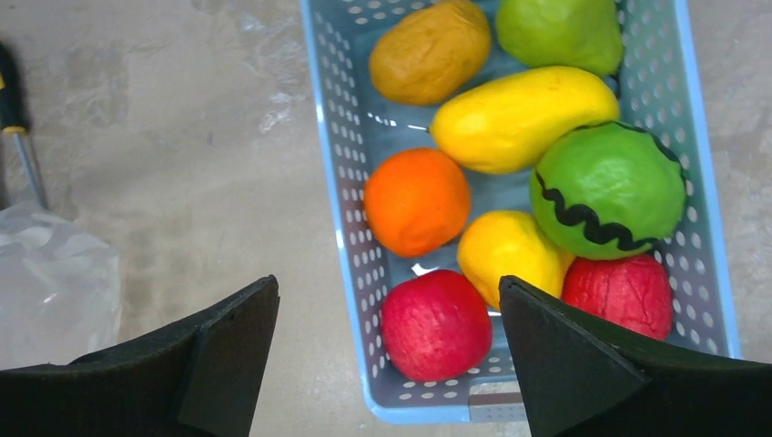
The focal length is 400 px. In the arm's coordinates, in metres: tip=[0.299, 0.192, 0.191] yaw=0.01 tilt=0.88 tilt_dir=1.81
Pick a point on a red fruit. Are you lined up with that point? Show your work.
Red fruit: pixel (435, 323)
Going straight down, the gripper lands at: (438, 269)
Gap right in the picture ≈ 0.003 m
Gap up in the picture ≈ -0.031 m
Picture right, in the arm's axes = (cos(yaw), sin(yaw)) = (cos(0.01), sin(0.01)) = (1.000, 0.010)
Picture up, in the arm's axes = (-sin(yaw), cos(yaw)) = (-0.010, 1.000)
Move = gap right × picture right + gap up × picture up = 0.003 × (1.000, 0.010) + (-0.031) × (-0.010, 1.000) = (0.003, -0.031) m
New position = tip + move = (0.299, 0.192) + (0.003, -0.031) = (0.302, 0.161) m
Length of the move = √(0.003² + (-0.031)²) = 0.031 m
Lined up (within 0.02 m)? 0.031 ≥ 0.02, so no
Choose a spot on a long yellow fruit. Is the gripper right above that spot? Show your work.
Long yellow fruit: pixel (523, 118)
Going straight down, the gripper lands at: (438, 269)
Gap right in the picture ≈ 0.057 m
Gap up in the picture ≈ 0.097 m
Picture right, in the arm's axes = (cos(yaw), sin(yaw)) = (cos(0.01), sin(0.01)) = (1.000, 0.010)
Picture up, in the arm's axes = (-sin(yaw), cos(yaw)) = (-0.010, 1.000)
Move = gap right × picture right + gap up × picture up = 0.057 × (1.000, 0.010) + 0.097 × (-0.010, 1.000) = (0.056, 0.098) m
New position = tip + move = (0.299, 0.192) + (0.056, 0.098) = (0.355, 0.290) m
Length of the move = √(0.056² + 0.098²) = 0.113 m
Lined up (within 0.02 m)? 0.113 ≥ 0.02, so no
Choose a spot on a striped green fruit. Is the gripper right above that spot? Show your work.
Striped green fruit: pixel (607, 187)
Going straight down, the gripper lands at: (438, 269)
Gap right in the picture ≈ 0.095 m
Gap up in the picture ≈ 0.048 m
Picture right, in the arm's axes = (cos(yaw), sin(yaw)) = (cos(0.01), sin(0.01)) = (1.000, 0.010)
Picture up, in the arm's axes = (-sin(yaw), cos(yaw)) = (-0.010, 1.000)
Move = gap right × picture right + gap up × picture up = 0.095 × (1.000, 0.010) + 0.048 × (-0.010, 1.000) = (0.095, 0.049) m
New position = tip + move = (0.299, 0.192) + (0.095, 0.049) = (0.394, 0.241) m
Length of the move = √(0.095² + 0.049²) = 0.107 m
Lined up (within 0.02 m)? 0.107 ≥ 0.02, so no
